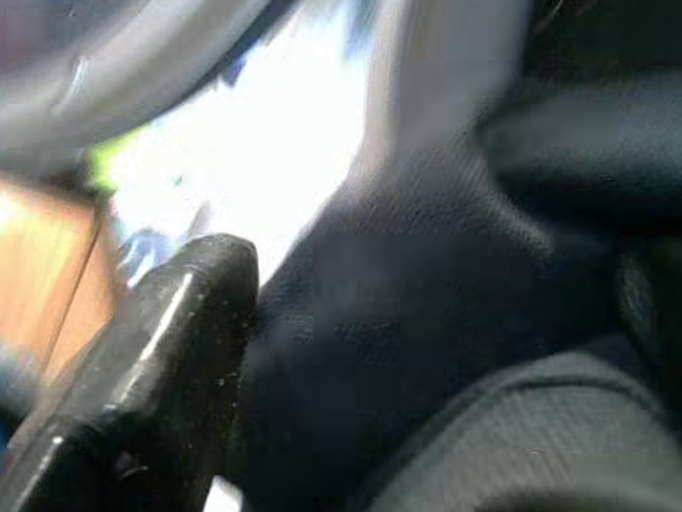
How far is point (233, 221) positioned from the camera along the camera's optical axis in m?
0.225

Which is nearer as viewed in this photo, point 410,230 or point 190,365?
point 190,365

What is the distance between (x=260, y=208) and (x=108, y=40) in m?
0.094

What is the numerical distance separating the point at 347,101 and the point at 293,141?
29 mm

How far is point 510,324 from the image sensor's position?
0.090m

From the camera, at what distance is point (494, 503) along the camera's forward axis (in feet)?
0.233

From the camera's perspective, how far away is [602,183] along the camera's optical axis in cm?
8.6

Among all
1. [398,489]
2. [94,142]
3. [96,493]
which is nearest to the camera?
[96,493]

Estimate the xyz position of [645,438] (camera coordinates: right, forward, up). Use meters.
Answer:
(0.043, 0.076, -0.026)

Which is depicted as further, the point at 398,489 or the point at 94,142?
the point at 94,142

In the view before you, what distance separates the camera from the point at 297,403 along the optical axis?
0.311ft

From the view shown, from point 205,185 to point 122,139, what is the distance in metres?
0.045

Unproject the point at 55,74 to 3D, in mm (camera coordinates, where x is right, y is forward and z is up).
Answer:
(-122, 235, 78)

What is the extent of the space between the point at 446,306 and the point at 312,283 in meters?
0.024

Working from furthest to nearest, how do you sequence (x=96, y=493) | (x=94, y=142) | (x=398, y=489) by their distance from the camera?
(x=94, y=142), (x=398, y=489), (x=96, y=493)

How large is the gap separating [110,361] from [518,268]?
0.063 m

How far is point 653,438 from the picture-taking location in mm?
76

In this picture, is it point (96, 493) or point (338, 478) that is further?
point (338, 478)

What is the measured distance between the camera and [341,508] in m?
0.088

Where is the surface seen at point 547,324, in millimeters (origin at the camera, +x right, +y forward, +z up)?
(34, 90, -11)

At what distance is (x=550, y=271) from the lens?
90 mm

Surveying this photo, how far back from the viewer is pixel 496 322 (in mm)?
90

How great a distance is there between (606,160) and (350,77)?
0.465 ft
